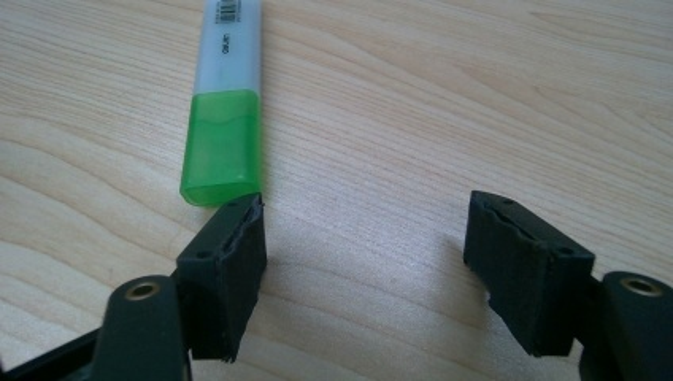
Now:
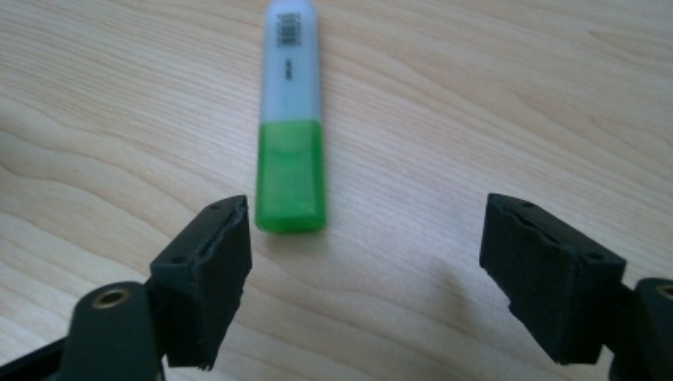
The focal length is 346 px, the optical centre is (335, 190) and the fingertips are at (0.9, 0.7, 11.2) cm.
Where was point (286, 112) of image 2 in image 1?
[220, 83]
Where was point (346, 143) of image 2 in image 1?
[289, 118]
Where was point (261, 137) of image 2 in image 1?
[192, 107]
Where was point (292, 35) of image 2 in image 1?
[232, 13]
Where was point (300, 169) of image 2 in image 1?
[232, 137]
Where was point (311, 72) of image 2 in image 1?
[250, 46]
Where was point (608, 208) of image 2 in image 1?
[555, 171]
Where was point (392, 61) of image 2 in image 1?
[338, 41]
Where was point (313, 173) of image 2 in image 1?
[246, 141]
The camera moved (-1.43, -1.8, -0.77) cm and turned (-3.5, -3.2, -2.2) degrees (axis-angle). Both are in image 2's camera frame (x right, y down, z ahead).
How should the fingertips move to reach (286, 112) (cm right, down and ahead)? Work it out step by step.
Match in image 1: (220, 83)
Lens distortion: small
With the camera's turn undone = (220, 83) rotated by (3.5, 3.2, 2.2) degrees = (243, 57)
Disparity in y = 57 - 112 = -55 px
Pixels from centre = 57 - 190 = -133 px
Depth = (focal length · move down - pixels from centre · move ahead) / disparity = (346 · (-1.8) - (-133) · (-0.77)) / (-55) = (-622.8 - 102.41) / (-55) = -725.21 / (-55) = 13.2 cm
Right of the camera = (x - centre x) · depth / focal length = (286 - 335) · 13.2 / 346 = -1.9 cm
Down from the camera = (y - centre y) · depth / focal length = (112 - 190) · 13.2 / 346 = -3.0 cm
From the fingertips = (right, down, depth) - fingertips = (-1.9, -3.0, 13.2) - (0.9, 0.7, 11.2) = (-2.8, -3.7, 2.0) cm
Between the fingers? no
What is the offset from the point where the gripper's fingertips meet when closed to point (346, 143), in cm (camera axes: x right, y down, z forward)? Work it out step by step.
Match in image 1: (289, 118)
Lens distortion: small
With the camera's turn undone = (289, 118) rotated by (3.5, 3.2, 2.2) degrees = (311, 95)
Disparity in y = 95 - 143 = -48 px
Pixels from centre = 95 - 190 = -95 px
Depth = (focal length · move down - pixels from centre · move ahead) / disparity = (346 · (-1.8) - (-95) · (-0.77)) / (-48) = (-622.8 - 73.15) / (-48) = -695.95 / (-48) = 14.5 cm
Right of the camera = (x - centre x) · depth / focal length = (346 - 335) · 14.5 / 346 = 0.5 cm
Down from the camera = (y - centre y) · depth / focal length = (143 - 190) · 14.5 / 346 = -2.0 cm
From the fingertips = (right, down, depth) - fingertips = (0.5, -2.0, 14.5) - (0.9, 0.7, 11.2) = (-0.4, -2.7, 3.3) cm
Between the fingers? no
